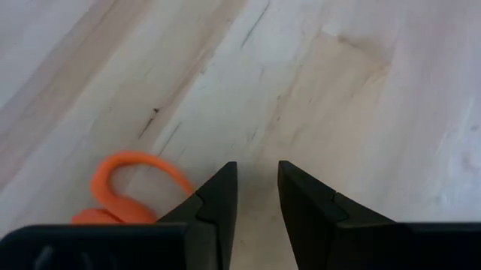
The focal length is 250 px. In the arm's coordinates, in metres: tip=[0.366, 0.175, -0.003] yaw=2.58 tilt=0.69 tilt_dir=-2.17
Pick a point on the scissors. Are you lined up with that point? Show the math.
Scissors: at (124, 210)
Spot straight below the gripper: (260, 177)
Gap right in the picture ~ -0.062 m
Gap up in the picture ~ -0.016 m
Picture right, in the arm's axes = (cos(yaw), sin(yaw)) = (cos(2.58), sin(2.58)) = (-0.846, 0.533)
Picture up, in the arm's axes = (-sin(yaw), cos(yaw)) = (-0.533, -0.846)
Move = gap right * picture right + gap up * picture up = -0.062 * (-0.846, 0.533) + (-0.016) * (-0.533, -0.846) = (0.061, -0.020) m
Goal = tip + move = (0.366, 0.175) + (0.061, -0.020) = (0.427, 0.155) m
Length of the move = sqrt(0.061**2 + (-0.020)**2) = 0.064 m
Lined up (within 0.02 m)? 0.064 >= 0.02, so no
